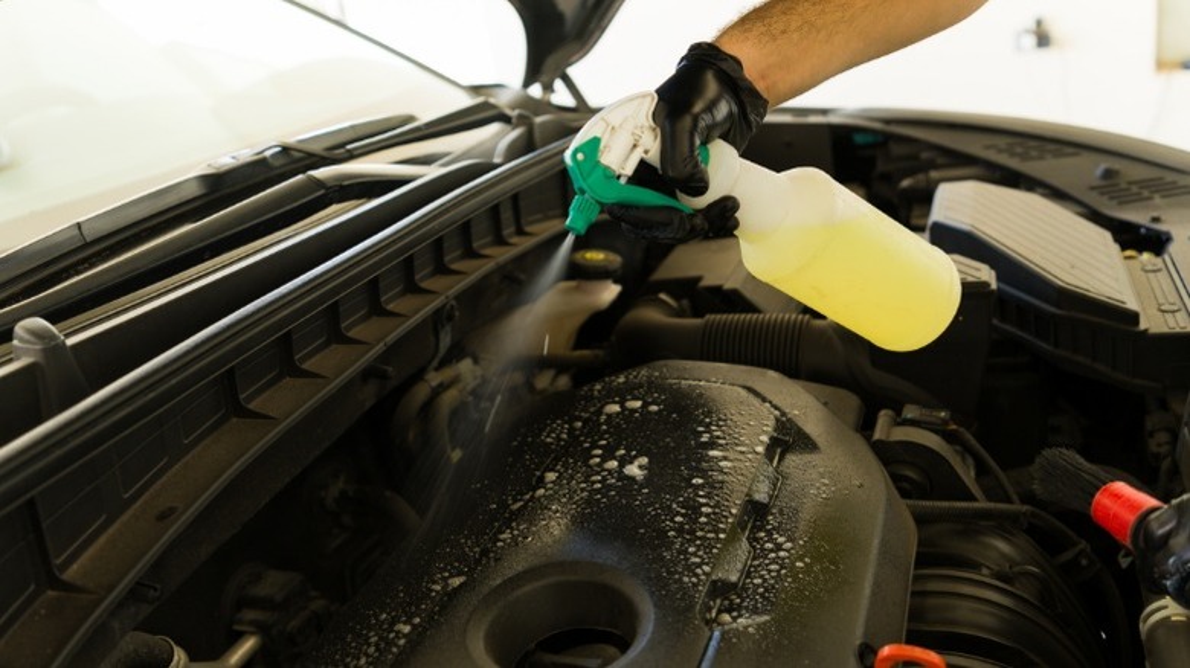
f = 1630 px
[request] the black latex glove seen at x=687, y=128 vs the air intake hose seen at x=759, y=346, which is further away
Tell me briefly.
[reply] The air intake hose, I'd say.
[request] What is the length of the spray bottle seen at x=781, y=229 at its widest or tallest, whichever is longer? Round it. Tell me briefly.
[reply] Around 28 centimetres long.
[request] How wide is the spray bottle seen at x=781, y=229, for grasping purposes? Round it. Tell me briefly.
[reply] Approximately 8 centimetres.
